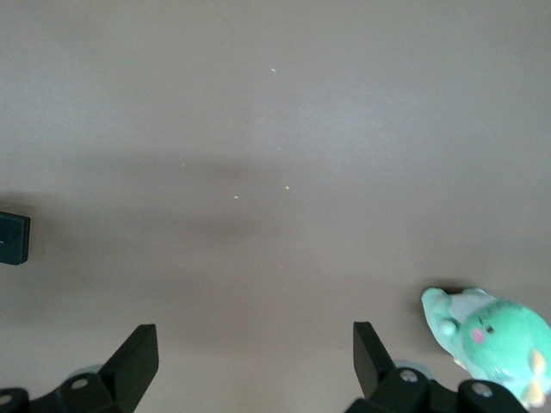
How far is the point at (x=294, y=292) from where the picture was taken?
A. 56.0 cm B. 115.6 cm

A

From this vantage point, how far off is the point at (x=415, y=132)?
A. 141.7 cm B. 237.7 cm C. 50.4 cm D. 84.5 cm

C

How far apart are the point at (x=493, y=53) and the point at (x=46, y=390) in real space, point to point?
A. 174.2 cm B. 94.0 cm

B

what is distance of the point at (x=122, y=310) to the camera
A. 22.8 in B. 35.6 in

A

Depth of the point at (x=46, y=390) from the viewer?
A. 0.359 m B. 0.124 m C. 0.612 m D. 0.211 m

C

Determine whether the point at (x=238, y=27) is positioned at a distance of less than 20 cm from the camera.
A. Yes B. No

B

